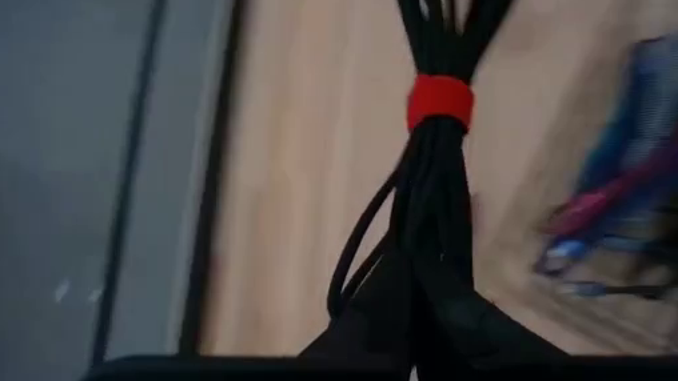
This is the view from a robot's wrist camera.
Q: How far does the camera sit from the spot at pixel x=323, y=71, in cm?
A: 50.5
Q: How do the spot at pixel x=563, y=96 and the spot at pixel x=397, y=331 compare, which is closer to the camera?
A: spot at pixel x=397, y=331
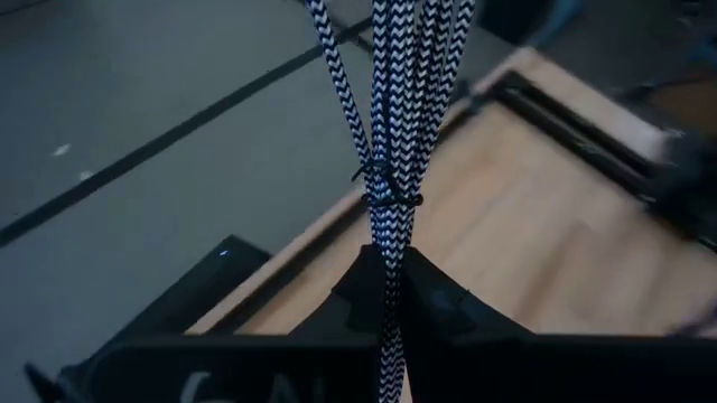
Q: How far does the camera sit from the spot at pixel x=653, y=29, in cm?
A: 251.8
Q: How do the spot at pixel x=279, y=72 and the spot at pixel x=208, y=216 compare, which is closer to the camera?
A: spot at pixel x=208, y=216
